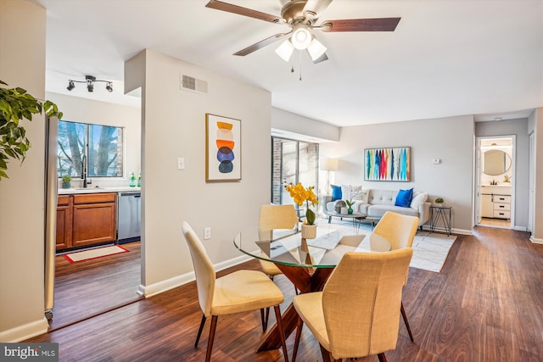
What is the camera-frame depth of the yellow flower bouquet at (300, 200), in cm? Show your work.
Edges: (289, 183), (313, 224)
Physical span across the line of sight ≈ 37.9 cm
Apparent span = √((313 − 289)² + (224 − 183)²) = 48 px
Focal length ≈ 270 px
Distance = focal length × physical span ÷ apparent span = 270 × 37.9 ÷ 48 = 213.2 cm
